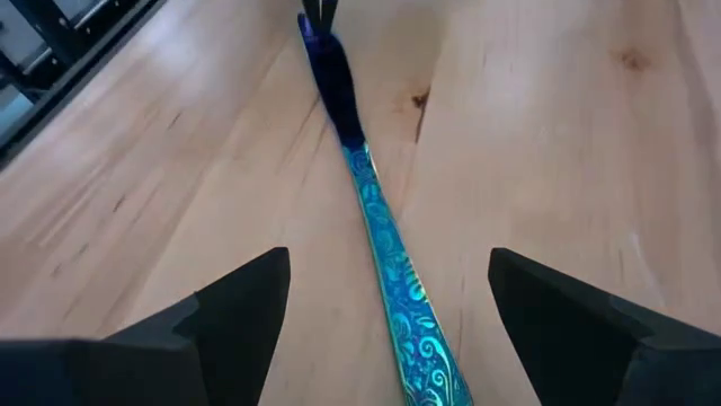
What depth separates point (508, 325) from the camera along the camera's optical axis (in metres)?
0.096

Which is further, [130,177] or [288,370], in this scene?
[130,177]

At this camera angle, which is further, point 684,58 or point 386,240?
point 684,58

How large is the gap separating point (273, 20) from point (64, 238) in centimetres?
16.3

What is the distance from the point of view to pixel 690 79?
0.185 metres

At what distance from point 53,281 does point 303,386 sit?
0.105m

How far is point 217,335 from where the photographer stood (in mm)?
63

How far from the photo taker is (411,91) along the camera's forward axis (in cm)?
18.8

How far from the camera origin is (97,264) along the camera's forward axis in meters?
0.142

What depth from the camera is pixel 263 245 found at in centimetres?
14.5

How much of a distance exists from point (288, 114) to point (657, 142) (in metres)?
0.172

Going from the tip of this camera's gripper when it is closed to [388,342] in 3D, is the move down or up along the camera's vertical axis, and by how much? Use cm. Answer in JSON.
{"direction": "down", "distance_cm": 2.9}

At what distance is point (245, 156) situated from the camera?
16.9 centimetres

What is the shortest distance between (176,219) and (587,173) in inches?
6.93

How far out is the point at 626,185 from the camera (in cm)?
15.3

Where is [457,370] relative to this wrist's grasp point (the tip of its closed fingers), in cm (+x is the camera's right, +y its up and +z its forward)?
(2.1, -3.6, 0.8)

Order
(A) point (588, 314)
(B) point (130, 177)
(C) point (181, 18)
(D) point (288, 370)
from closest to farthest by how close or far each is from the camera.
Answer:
1. (A) point (588, 314)
2. (D) point (288, 370)
3. (B) point (130, 177)
4. (C) point (181, 18)

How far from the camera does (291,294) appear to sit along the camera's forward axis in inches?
5.26

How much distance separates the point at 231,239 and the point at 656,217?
0.170 metres

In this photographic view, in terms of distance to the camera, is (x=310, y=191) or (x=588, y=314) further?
(x=310, y=191)

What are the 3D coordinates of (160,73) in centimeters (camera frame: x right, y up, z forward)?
(-11.0, 7.1, 20.2)

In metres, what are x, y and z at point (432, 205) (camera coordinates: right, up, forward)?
(0.030, -0.002, 0.152)

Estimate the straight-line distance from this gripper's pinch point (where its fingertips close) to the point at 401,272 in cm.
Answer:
2.7

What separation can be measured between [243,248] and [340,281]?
0.041 meters

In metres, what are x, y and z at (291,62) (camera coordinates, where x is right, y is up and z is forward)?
(-0.038, 0.077, 0.204)

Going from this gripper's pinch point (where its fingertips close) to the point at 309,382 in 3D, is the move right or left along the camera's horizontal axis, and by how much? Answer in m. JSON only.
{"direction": "left", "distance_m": 0.027}

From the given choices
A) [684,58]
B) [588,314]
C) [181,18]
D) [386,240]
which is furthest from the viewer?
[181,18]
